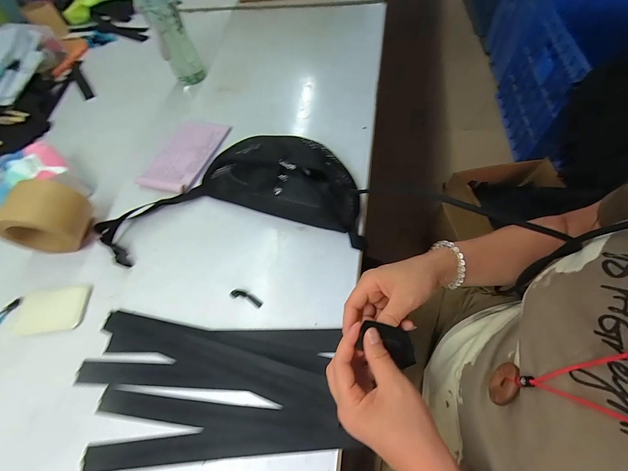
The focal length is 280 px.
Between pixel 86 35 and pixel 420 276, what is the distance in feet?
3.754

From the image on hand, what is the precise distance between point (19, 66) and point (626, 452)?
3.702 feet

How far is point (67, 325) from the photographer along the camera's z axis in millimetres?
411

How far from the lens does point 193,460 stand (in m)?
0.324

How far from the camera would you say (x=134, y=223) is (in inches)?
19.38

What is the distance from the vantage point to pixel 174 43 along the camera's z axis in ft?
2.024

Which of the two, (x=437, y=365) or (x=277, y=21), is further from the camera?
(x=277, y=21)

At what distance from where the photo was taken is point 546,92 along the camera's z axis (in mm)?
1298

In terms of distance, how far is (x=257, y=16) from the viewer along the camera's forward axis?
3.000 feet

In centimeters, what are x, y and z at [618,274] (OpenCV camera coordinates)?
(21.5, 2.8, 19.9)

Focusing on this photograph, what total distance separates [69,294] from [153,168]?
0.260 meters

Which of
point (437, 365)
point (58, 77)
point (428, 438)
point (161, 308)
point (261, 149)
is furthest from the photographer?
point (58, 77)

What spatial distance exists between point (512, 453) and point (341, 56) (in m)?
1.142

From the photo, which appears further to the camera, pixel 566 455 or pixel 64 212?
pixel 64 212

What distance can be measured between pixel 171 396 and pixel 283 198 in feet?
0.996

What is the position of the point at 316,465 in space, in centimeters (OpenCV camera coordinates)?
(0.3, 25.4, 31.2)

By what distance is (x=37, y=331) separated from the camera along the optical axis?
413 millimetres

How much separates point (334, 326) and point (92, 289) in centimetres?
38.2

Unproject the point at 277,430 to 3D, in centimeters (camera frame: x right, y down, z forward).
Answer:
(-4.3, 22.9, 33.1)

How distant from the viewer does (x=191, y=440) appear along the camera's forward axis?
33.2 centimetres

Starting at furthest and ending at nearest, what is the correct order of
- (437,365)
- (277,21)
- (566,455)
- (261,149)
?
1. (277,21)
2. (261,149)
3. (437,365)
4. (566,455)

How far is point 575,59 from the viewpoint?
1207 mm

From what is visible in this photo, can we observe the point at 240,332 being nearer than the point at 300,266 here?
Yes
